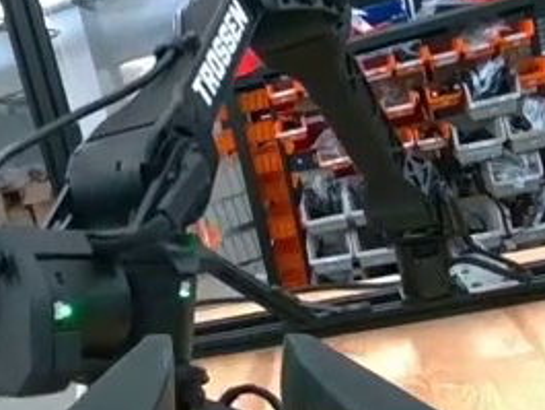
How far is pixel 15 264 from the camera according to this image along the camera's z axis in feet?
0.899

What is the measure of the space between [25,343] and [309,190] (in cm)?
223.2

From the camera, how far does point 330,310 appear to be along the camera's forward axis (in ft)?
2.452

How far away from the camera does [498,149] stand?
2239mm

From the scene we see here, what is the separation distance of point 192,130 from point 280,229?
2272 millimetres

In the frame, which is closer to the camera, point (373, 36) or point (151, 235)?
point (151, 235)

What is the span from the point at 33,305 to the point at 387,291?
574 millimetres

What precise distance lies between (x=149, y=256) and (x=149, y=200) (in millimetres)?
28

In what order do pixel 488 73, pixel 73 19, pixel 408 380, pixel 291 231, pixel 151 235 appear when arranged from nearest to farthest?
pixel 151 235 → pixel 408 380 → pixel 488 73 → pixel 291 231 → pixel 73 19

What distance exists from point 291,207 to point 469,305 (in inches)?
73.14

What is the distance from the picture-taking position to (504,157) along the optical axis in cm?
227.5

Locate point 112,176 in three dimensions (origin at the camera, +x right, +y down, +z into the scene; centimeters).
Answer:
(-8.5, -1.5, 34.1)

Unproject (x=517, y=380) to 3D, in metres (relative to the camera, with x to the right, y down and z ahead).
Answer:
(0.192, 0.141, 0.561)

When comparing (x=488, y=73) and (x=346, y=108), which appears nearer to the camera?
(x=346, y=108)

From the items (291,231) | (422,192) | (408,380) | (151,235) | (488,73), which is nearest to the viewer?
(151,235)

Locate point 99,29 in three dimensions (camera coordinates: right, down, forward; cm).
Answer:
(-129.0, -129.5, 485.9)

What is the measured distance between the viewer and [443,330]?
27.54 inches

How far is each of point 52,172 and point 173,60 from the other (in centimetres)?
35.0

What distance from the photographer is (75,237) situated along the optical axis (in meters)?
0.307

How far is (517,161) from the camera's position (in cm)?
228.5

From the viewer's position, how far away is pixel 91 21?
15.881 ft

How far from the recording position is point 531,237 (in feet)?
7.558

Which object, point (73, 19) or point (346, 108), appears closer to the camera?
point (346, 108)
